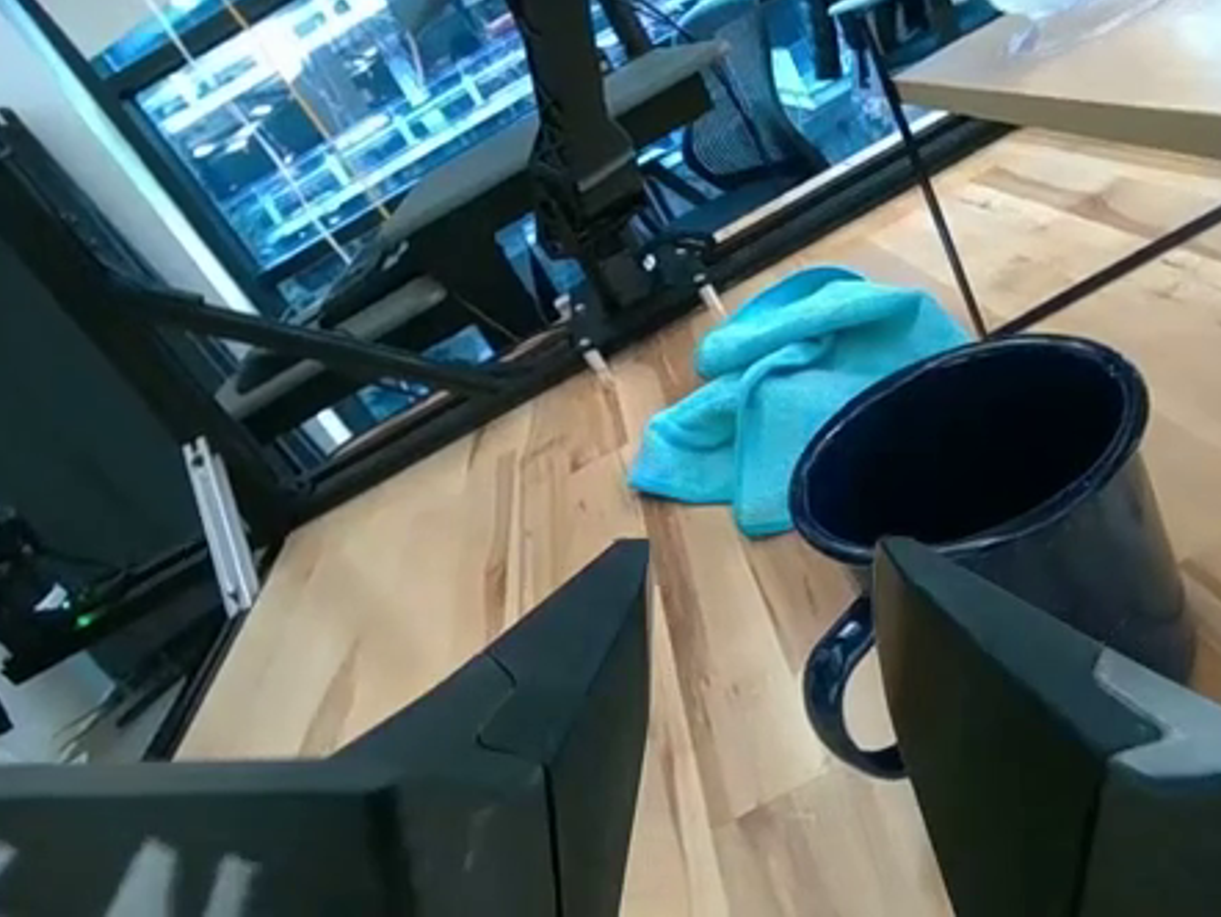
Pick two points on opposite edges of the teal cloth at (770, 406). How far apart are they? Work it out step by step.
Physical size ≈ 16.6 cm
Edge pixels: (681, 501), (886, 284)
Size in the image = √((886 - 681)² + (501 - 284)²) = 299 px
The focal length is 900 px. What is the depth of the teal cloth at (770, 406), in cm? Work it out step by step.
Depth = focal length × physical size / size in the image = 900 × 16.6 / 299 = 50.0 cm
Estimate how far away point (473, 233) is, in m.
1.06
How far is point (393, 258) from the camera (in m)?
1.19
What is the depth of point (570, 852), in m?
0.06
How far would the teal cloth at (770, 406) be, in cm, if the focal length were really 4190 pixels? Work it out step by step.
Depth = focal length × physical size / size in the image = 4190 × 16.6 / 299 = 232.6 cm
